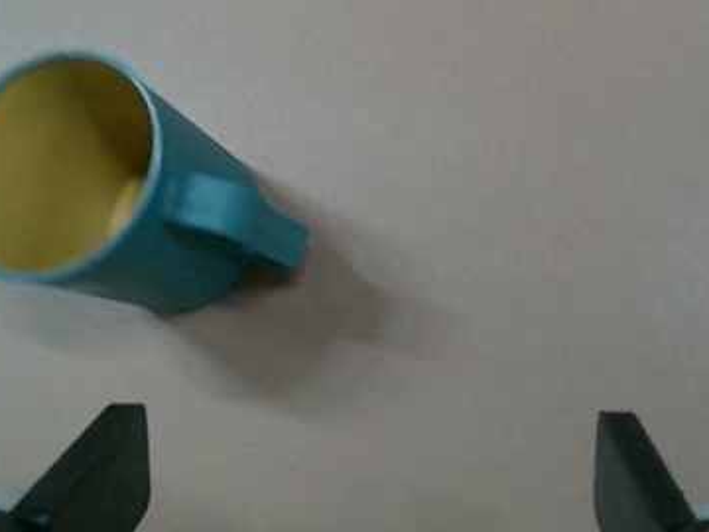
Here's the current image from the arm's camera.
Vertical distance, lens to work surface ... 0.30 metres.
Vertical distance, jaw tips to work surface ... 0.13 metres.
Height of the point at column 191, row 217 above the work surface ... 0.08 metres.
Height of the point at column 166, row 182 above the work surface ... 0.09 metres.
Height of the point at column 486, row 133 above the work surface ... 0.00 metres.
